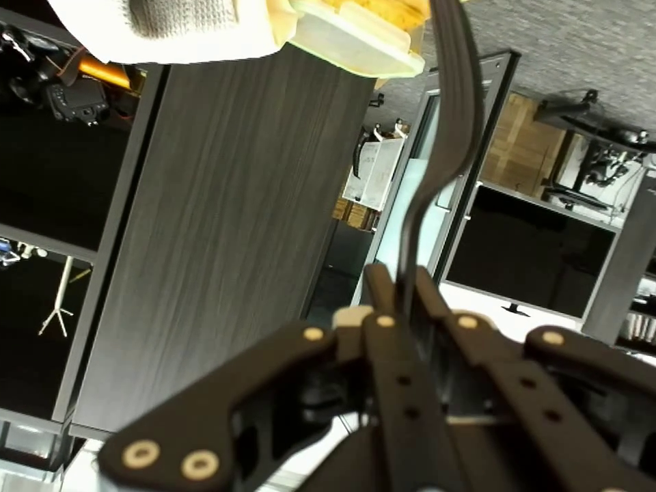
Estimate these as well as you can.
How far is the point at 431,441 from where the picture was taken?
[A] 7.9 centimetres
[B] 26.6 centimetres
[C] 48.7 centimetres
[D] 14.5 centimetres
[A]
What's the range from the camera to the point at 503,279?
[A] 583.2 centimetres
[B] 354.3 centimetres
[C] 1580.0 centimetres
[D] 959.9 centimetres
[B]
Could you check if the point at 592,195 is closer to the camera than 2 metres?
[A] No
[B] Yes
[A]
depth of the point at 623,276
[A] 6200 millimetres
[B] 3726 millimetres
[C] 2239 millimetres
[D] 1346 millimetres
[B]
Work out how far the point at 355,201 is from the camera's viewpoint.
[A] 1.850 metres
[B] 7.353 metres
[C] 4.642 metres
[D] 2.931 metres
[C]
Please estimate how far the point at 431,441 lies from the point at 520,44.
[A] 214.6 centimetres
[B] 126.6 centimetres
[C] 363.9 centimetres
[C]
